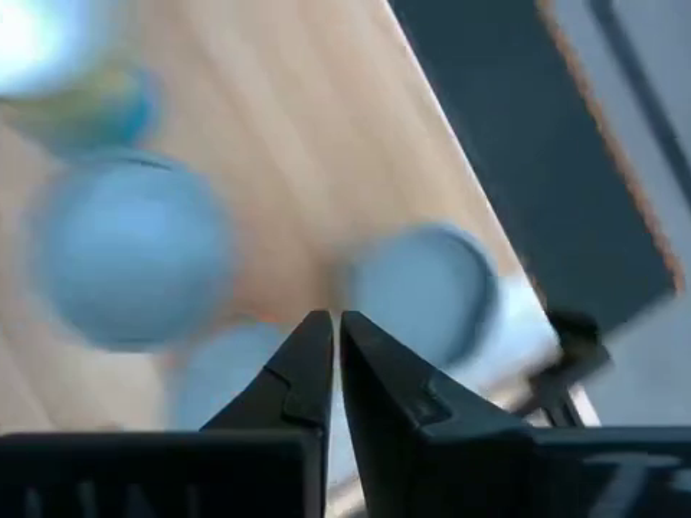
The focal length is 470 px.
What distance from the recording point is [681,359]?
55.78 inches

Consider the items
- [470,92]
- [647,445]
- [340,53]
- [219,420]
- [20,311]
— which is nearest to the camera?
[647,445]

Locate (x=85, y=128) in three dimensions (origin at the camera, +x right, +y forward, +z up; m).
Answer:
(-0.094, 0.161, 0.047)

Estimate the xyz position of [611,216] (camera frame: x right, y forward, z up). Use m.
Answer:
(0.714, 1.344, 0.115)

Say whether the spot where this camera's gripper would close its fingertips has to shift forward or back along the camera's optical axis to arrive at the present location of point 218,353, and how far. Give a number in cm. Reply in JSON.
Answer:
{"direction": "forward", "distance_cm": 7.2}

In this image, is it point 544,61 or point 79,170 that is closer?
point 79,170

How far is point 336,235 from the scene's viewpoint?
0.25 metres

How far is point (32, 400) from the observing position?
1.107 feet

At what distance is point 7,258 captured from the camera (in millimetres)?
335

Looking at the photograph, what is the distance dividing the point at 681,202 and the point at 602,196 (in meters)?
0.27

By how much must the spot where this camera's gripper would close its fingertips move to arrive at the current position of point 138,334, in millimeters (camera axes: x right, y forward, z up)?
(-67, 38, -6)

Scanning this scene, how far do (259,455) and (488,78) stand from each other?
138.3cm

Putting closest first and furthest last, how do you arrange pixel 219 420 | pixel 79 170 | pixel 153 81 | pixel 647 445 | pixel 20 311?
pixel 647 445, pixel 219 420, pixel 79 170, pixel 153 81, pixel 20 311

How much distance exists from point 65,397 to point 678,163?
5.346 feet

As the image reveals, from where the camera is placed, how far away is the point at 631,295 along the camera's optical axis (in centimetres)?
134.9

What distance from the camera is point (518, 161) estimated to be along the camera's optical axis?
128.1cm

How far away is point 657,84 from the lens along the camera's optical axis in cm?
141.6

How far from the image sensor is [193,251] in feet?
0.51

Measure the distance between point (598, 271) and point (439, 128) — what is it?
48.68 inches

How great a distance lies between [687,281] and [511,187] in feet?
2.00

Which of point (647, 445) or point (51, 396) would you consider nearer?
point (647, 445)

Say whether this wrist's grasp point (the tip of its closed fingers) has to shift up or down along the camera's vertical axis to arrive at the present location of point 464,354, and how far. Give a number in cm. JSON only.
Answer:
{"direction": "down", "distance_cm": 2.4}

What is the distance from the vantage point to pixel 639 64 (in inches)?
55.30

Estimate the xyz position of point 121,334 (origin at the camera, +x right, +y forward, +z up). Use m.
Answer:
(-0.073, 0.146, -0.025)

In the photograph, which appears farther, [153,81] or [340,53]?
[340,53]

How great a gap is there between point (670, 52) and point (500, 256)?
5.067ft

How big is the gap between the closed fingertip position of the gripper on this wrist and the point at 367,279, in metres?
0.10
